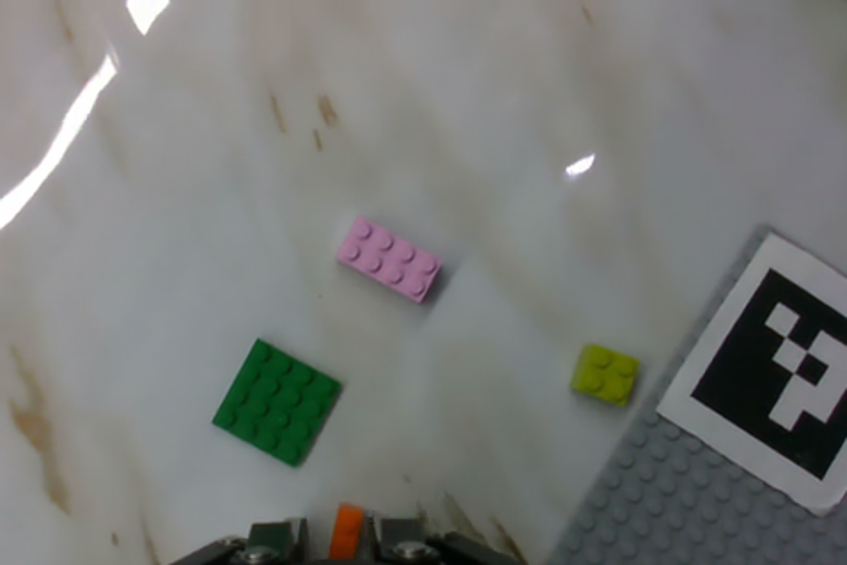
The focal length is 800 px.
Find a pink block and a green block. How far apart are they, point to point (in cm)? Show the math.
Pink block: at (376, 254), depth: about 25.9 cm
Green block: at (282, 395), depth: about 26.1 cm
Difference in the image plane: about 5.5 cm
Depth difference = 26.1 - 25.9 = 0.2 cm
Distance = sqrt(difference in the image plane^2 + depth difference^2) = sqrt(5.5^2 + 0.2^2) = 5.5 cm
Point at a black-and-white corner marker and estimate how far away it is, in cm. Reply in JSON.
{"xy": [791, 383], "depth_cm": 26.2}
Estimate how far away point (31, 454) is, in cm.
26.5
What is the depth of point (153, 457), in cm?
26.4
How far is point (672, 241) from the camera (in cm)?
26.7
